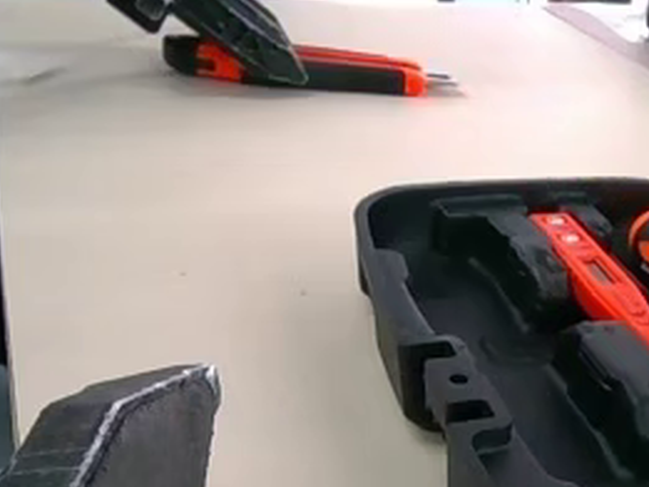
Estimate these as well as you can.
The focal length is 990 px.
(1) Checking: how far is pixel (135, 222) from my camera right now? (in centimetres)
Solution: 37.5
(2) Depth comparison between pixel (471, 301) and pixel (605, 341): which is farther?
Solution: pixel (471, 301)
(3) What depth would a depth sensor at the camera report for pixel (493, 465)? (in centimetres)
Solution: 21.2
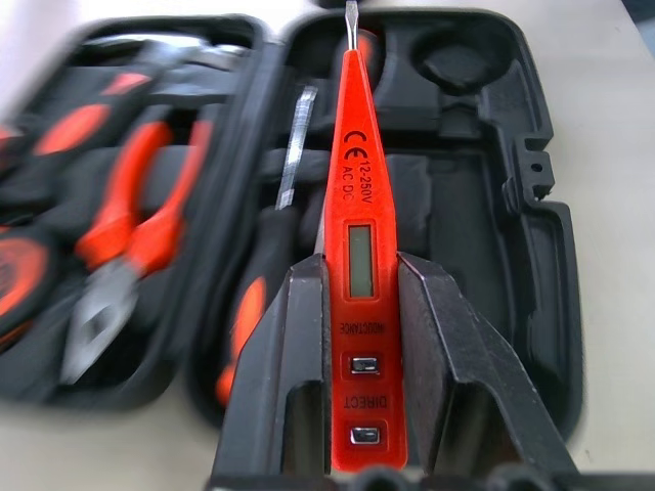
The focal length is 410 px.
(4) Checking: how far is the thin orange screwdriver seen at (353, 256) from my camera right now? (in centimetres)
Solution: 9.2
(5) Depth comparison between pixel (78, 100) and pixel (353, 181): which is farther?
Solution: pixel (78, 100)
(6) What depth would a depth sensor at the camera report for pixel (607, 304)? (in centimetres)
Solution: 15.4
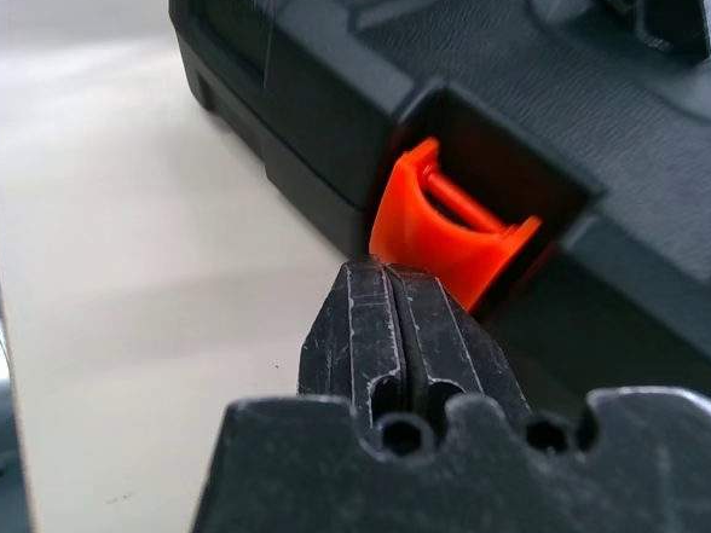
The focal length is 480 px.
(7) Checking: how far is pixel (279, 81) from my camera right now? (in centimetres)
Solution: 10.7
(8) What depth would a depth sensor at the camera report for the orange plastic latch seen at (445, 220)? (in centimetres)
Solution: 8.7
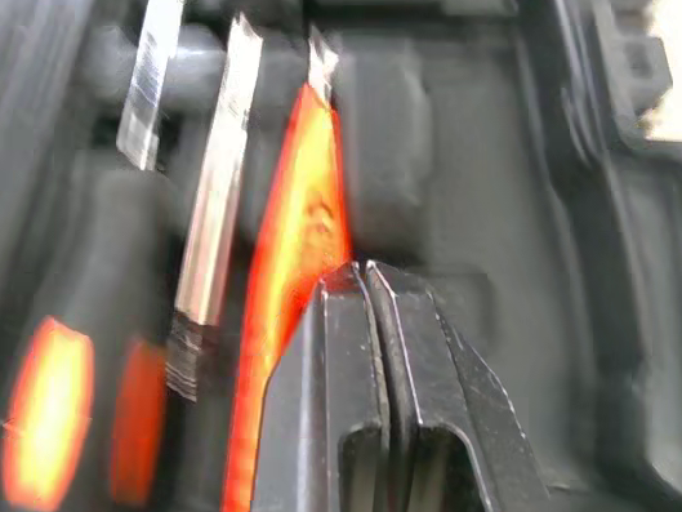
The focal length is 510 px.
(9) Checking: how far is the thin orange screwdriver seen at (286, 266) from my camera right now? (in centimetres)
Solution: 9.7
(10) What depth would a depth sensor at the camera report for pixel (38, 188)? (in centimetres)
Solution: 10.6
